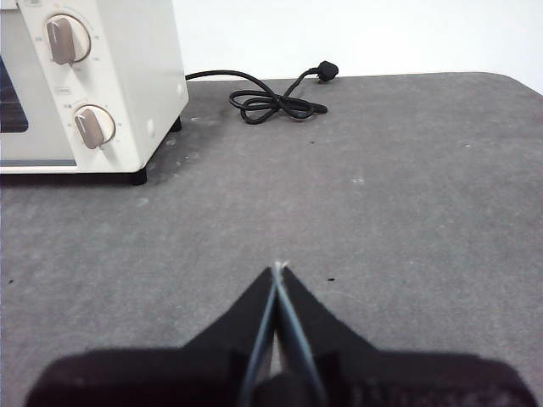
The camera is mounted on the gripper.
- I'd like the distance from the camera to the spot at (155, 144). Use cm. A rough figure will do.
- Approximately 42 centimeters.
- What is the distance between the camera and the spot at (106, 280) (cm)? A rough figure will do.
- Approximately 30 centimeters.
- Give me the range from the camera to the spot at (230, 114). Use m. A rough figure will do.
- Roughly 0.59 meters.
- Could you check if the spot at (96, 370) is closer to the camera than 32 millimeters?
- No
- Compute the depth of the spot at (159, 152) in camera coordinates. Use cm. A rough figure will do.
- I'd estimate 49 centimeters.
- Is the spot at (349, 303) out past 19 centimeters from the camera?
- Yes
